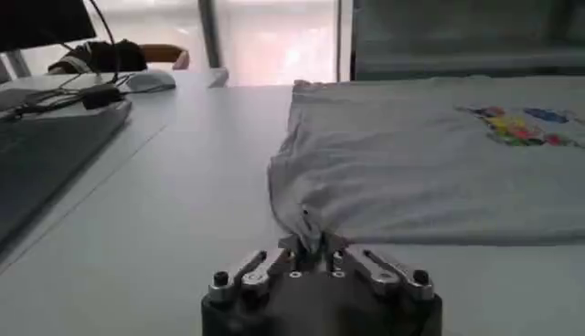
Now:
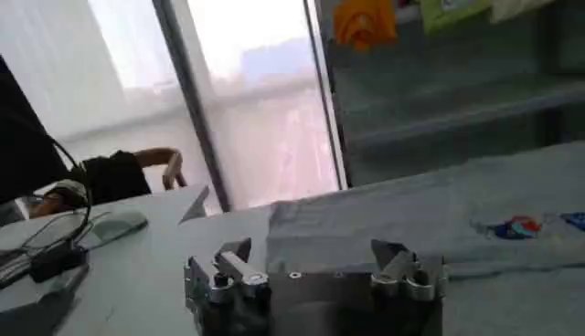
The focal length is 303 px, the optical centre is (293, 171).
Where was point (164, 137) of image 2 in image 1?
[171, 34]
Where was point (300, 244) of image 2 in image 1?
[319, 107]
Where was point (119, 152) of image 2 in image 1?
[124, 40]
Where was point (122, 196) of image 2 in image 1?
hidden
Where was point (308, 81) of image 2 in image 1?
[327, 3]
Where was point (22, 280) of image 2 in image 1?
[72, 106]
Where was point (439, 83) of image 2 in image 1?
[453, 29]
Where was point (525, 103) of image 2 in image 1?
[526, 57]
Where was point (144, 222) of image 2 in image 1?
[173, 85]
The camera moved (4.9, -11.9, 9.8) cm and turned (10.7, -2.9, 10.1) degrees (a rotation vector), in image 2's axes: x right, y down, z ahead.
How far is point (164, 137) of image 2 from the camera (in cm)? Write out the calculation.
Match in image 1: (171, 34)
Lens distortion: small
With the camera's turn undone = (171, 34) rotated by (-10.7, 2.9, -10.1) degrees = (179, 119)
Shift in y = 119 - 137 = -18 px
Pixels from centre = 119 - 171 = -52 px
Depth = (focal length * move down - pixels from centre * move ahead) / shift = (303 * (-11.9) - (-52) * 9.8) / (-18) = (-3605.7 - (-509.6)) / (-18) = -3096.1 / (-18) = 172.0 cm
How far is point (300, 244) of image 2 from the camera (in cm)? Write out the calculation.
Match in image 1: (319, 107)
Lens distortion: small
With the camera's turn undone = (319, 107) rotated by (-10.7, 2.9, -10.1) degrees = (327, 159)
Shift in y = 159 - 244 = -85 px
Pixels from centre = 159 - 171 = -12 px
Depth = (focal length * move down - pixels from centre * move ahead) / shift = (303 * (-11.9) - (-12) * 9.8) / (-85) = (-3605.7 - (-117.6)) / (-85) = -3488.1 / (-85) = 41.0 cm
